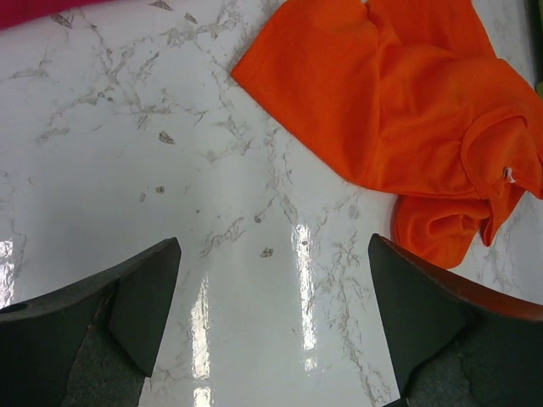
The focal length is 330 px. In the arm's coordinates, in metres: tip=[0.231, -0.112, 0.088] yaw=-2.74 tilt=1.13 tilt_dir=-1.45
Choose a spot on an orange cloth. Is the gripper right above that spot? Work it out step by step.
Orange cloth: pixel (394, 89)
Going straight down, the gripper lands at: (209, 251)
Offset right in the picture ≈ 0.155 m
Offset up in the picture ≈ 0.145 m
Picture right, in the arm's axes = (cos(yaw), sin(yaw)) = (cos(-2.74), sin(-2.74)) = (-0.920, -0.391)
Picture up, in the arm's axes = (-sin(yaw), cos(yaw)) = (0.391, -0.920)
Move = offset right × picture right + offset up × picture up = 0.155 × (-0.920, -0.391) + 0.145 × (0.391, -0.920) = (-0.086, -0.194) m
Goal = tip + move = (0.231, -0.112) + (-0.086, -0.194) = (0.145, -0.306) m
Distance to move = √((-0.086)² + (-0.194)²) = 0.212 m
Lined up (within 0.02 m)? 0.212 ≥ 0.02, so no
